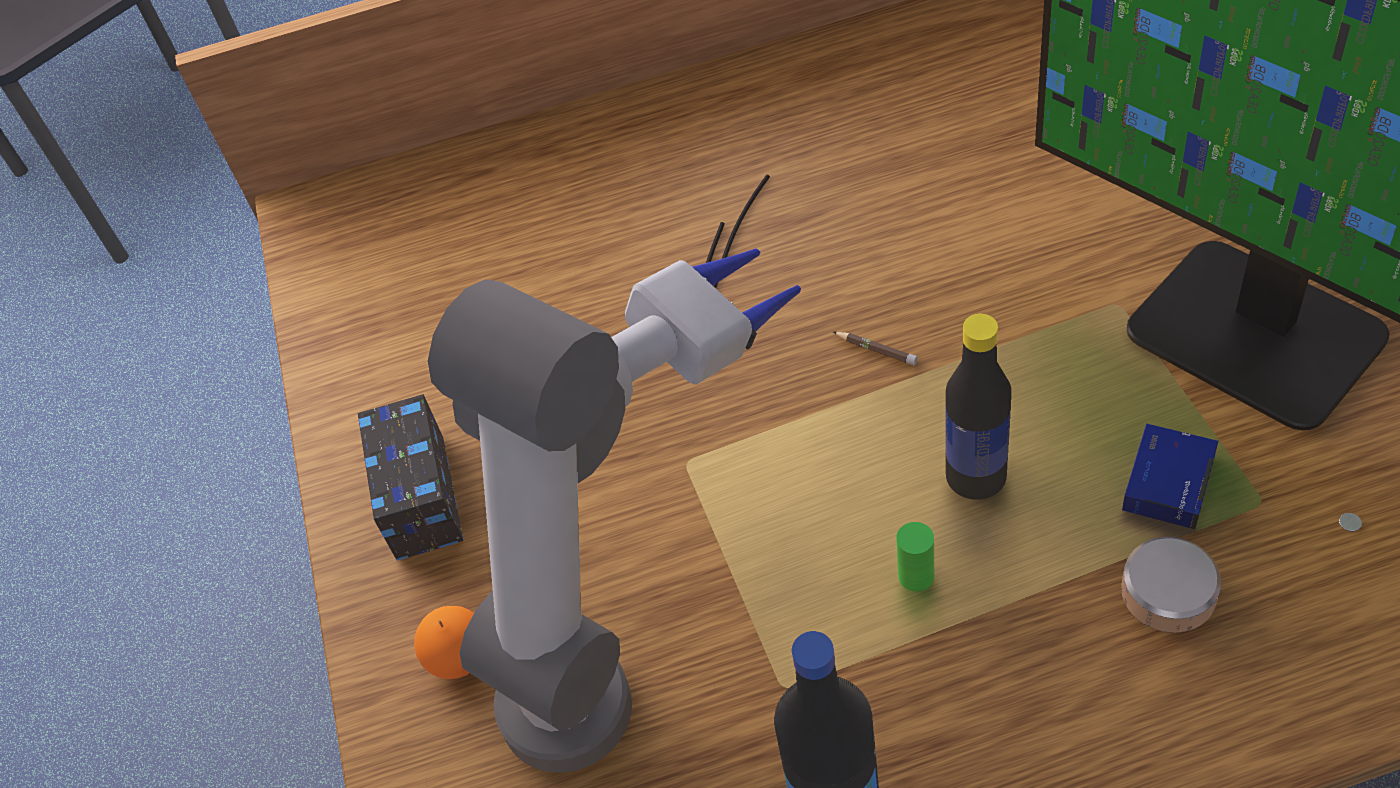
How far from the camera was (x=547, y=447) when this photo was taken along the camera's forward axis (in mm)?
1073

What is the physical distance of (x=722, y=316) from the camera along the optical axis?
129.5cm

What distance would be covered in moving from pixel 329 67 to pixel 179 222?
3.910 feet

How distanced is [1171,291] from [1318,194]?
0.806 feet

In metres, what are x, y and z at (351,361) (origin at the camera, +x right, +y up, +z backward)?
(-0.393, 0.037, -1.694)

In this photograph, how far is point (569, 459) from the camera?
1.139 metres

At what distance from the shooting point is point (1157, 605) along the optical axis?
1.346 m

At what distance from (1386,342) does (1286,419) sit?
14.6cm

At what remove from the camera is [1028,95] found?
1.812 meters

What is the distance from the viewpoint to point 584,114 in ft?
6.217

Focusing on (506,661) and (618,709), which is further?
(618,709)

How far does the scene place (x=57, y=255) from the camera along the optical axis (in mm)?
2819

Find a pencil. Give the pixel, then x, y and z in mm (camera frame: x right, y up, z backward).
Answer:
[878, 348], at (190, 48, -1596)

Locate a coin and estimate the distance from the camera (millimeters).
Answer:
(1350, 522), 1408 millimeters

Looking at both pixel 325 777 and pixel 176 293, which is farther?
pixel 176 293

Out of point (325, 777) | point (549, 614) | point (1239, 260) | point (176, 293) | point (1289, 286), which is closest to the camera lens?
point (549, 614)

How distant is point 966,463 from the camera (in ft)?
4.700

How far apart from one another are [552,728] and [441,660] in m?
0.128

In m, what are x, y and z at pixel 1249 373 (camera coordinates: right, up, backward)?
(0.554, 0.021, -1.514)
